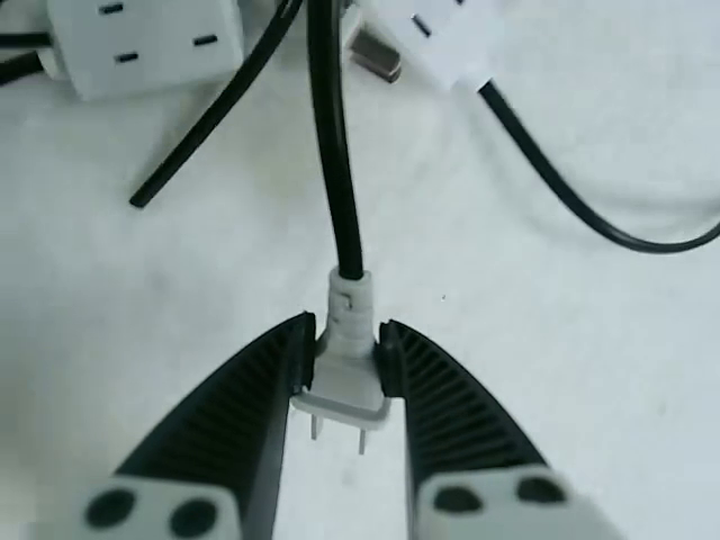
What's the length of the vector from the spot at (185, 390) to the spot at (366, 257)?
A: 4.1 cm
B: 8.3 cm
B
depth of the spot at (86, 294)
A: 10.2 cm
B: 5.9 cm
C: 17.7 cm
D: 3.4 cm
C
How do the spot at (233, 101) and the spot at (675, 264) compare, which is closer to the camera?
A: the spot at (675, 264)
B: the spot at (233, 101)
B
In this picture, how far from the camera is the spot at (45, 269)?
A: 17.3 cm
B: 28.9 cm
A
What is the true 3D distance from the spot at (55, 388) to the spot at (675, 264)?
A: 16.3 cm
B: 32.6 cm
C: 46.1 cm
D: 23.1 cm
D
